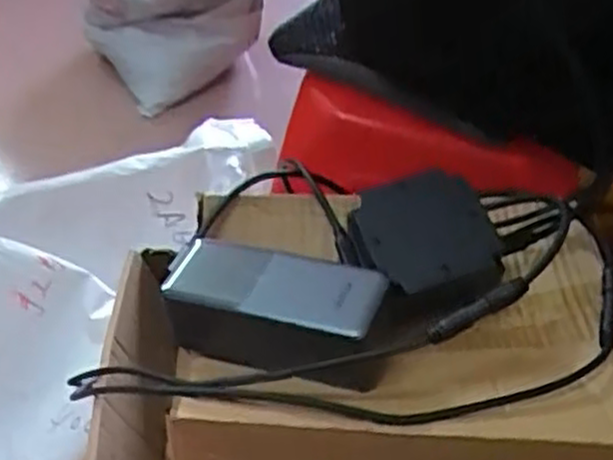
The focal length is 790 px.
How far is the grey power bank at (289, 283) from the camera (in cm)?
45.5
